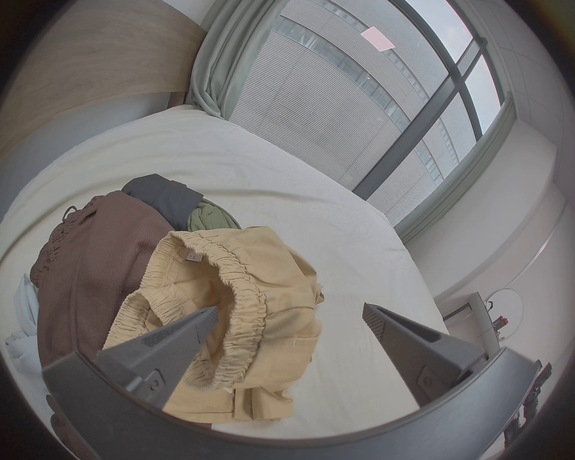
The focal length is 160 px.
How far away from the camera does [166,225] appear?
186 mm

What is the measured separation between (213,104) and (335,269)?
1.070 meters

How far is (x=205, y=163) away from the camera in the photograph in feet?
1.318

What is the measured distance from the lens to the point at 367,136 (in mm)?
1082

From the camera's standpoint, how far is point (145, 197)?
18.3 centimetres

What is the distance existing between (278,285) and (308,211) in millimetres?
426

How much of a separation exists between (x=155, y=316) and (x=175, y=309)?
2.5cm

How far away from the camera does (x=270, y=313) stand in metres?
0.113

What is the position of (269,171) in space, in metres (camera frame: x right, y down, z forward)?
(-0.069, -0.236, 0.598)

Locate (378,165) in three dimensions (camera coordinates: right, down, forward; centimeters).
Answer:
(84.3, -60.2, 124.6)

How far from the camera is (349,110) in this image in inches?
36.76

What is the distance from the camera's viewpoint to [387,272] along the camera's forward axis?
58.9cm

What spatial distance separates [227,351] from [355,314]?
350mm

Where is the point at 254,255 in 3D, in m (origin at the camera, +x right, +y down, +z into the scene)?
(-0.035, 0.026, 0.159)

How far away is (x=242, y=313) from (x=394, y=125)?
162.4 cm

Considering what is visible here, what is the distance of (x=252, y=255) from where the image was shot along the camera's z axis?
159 mm

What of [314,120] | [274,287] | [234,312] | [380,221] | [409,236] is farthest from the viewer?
[409,236]

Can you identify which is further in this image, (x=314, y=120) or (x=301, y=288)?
(x=314, y=120)

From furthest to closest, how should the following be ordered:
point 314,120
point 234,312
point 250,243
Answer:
point 314,120 > point 250,243 > point 234,312

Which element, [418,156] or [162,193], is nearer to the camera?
[162,193]

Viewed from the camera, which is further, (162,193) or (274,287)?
(162,193)

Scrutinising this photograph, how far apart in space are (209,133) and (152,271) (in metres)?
0.654

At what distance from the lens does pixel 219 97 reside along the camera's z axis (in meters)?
0.704
